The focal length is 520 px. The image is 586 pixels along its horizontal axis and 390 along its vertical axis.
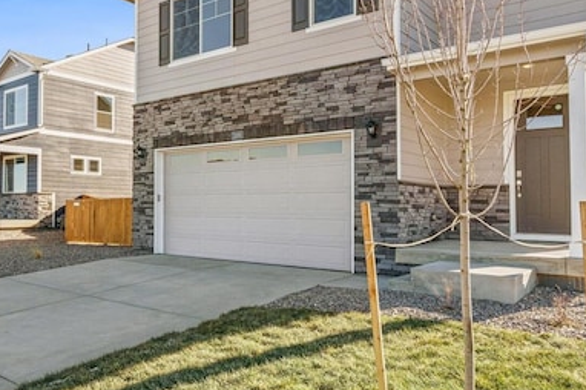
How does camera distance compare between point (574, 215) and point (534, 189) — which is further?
point (534, 189)

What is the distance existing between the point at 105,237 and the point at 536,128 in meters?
10.4

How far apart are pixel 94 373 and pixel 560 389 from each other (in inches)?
133

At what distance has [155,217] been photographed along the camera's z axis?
11.7m

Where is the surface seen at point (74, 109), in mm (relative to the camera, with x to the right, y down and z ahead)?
(-8609, -3332, 19559)

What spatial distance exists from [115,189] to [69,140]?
3.01 metres

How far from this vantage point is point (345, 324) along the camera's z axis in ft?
17.8

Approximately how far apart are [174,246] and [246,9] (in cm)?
533

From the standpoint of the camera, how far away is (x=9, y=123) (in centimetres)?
2007

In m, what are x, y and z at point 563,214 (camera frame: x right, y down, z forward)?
(4.44, 0.28, 9.36)

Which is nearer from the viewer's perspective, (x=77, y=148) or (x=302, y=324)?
(x=302, y=324)

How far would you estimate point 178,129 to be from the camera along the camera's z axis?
11294 millimetres

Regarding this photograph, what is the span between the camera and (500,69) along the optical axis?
8.52m

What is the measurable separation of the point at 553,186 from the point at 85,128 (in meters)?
16.7

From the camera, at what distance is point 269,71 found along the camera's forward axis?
32.5ft

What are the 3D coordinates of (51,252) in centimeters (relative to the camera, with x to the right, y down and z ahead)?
(-570, 136, 1193)

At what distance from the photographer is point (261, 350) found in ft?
15.3

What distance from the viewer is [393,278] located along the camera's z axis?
26.3 ft

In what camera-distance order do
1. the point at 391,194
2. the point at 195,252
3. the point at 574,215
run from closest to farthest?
the point at 574,215 → the point at 391,194 → the point at 195,252

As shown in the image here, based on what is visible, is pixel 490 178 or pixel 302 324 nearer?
pixel 302 324

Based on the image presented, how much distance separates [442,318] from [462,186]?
108 inches

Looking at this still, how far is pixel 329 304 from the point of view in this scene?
633cm

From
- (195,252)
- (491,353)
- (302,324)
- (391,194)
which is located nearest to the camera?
(491,353)
